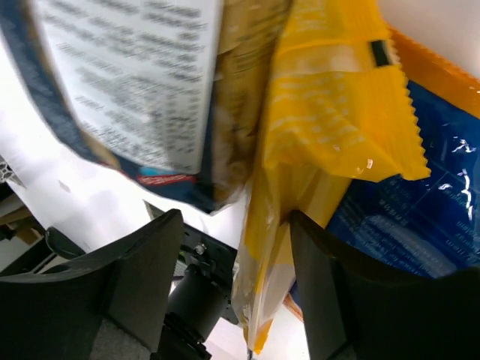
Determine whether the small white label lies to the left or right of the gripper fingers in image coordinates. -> Left
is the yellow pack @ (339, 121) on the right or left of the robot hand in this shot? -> Right
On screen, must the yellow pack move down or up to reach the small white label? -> Up
